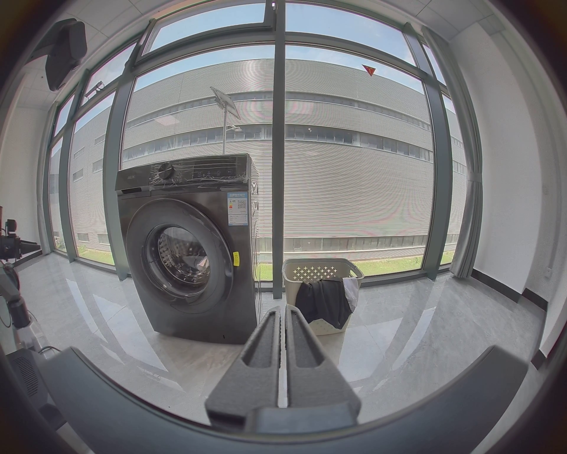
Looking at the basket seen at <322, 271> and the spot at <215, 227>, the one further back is the basket seen at <322, 271>.
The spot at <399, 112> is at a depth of 36 inches.
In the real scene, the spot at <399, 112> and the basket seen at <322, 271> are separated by 56 inches, point to point.
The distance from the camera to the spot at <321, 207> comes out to 41 inches.
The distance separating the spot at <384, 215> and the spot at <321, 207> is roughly 21 inches.
